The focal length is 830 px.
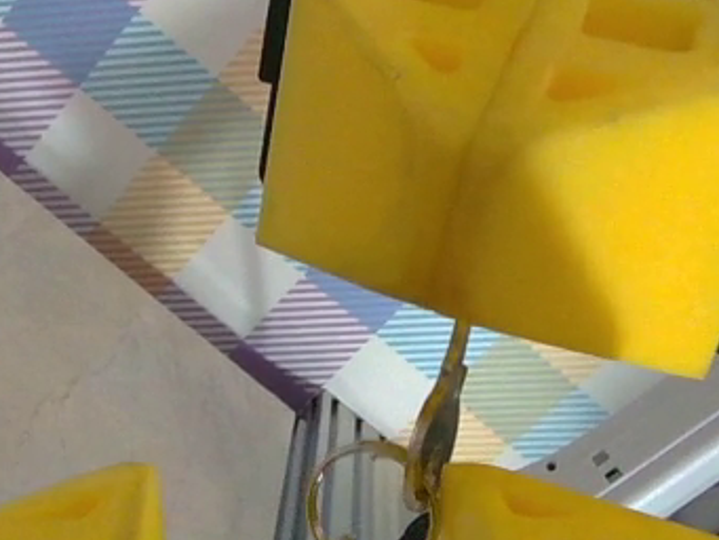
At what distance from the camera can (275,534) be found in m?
0.584

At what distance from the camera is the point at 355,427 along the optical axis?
79.6cm

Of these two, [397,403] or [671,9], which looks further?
[397,403]

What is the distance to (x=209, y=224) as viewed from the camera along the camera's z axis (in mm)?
750

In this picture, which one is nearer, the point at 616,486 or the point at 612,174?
the point at 612,174

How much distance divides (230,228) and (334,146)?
68.8 cm

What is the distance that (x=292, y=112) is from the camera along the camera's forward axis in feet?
0.265

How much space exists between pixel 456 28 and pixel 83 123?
70.3 centimetres

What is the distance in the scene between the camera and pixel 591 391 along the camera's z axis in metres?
0.806

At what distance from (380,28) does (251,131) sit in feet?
2.180

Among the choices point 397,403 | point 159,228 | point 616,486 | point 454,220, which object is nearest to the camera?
point 454,220

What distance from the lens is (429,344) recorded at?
0.791 m

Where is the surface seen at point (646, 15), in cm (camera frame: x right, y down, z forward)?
(2.7, -2.4, 7.8)

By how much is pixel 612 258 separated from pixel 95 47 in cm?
70.2

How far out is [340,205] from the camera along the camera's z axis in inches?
2.89

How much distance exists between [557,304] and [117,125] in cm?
70.4

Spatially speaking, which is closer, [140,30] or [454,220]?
[454,220]

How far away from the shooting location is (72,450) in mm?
493

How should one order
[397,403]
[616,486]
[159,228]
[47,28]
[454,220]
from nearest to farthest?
[454,220], [616,486], [47,28], [159,228], [397,403]

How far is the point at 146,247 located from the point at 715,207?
0.724 metres

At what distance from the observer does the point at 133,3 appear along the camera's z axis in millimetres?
681

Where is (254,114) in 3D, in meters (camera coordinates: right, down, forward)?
(-0.093, -0.136, 0.715)

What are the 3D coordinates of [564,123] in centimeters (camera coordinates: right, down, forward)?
(1.5, -1.1, 6.1)
